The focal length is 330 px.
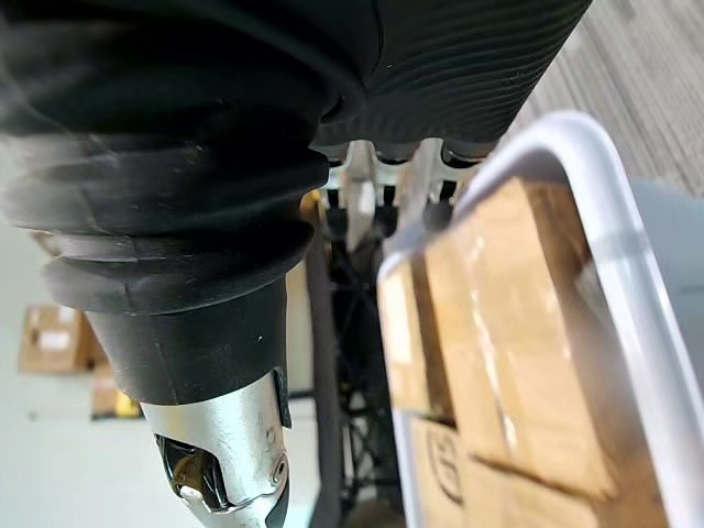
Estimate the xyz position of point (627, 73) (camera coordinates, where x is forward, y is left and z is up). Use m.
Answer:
(0.617, -0.528, 0.383)

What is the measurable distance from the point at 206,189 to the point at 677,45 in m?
0.840

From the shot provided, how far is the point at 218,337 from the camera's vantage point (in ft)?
0.219

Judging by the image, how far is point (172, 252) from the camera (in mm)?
55

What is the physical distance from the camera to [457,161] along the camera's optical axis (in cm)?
11.5

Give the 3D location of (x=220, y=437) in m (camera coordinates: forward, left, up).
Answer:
(0.079, 0.029, -0.037)

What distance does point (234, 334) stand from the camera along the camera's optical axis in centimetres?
6.9

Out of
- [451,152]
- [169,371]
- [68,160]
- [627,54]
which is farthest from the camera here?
[627,54]

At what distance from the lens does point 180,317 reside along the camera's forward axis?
0.201 ft

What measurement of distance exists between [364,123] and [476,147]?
0.116 feet

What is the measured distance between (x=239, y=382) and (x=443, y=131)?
78 mm

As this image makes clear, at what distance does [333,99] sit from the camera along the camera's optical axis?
0.060m

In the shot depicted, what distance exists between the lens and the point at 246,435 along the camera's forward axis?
0.271 ft

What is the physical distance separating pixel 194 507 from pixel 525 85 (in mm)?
126

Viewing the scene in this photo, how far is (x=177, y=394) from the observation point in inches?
2.74

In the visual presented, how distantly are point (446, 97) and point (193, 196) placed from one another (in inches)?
2.19

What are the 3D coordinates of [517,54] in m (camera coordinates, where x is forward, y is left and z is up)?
(0.061, -0.031, 0.041)

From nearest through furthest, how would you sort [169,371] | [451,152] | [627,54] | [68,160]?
[68,160], [169,371], [451,152], [627,54]

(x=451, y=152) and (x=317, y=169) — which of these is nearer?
(x=317, y=169)

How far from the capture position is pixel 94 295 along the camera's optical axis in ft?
0.179

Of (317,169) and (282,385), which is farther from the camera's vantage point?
(282,385)
